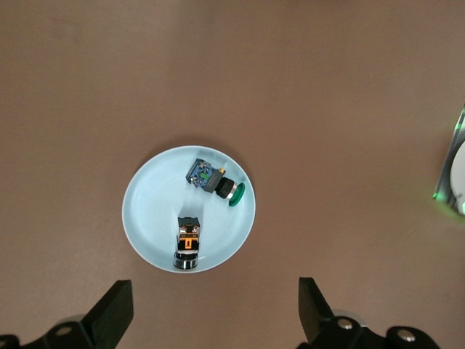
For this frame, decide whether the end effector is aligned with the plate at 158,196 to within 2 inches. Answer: no
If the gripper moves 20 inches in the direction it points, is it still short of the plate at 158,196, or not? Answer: no
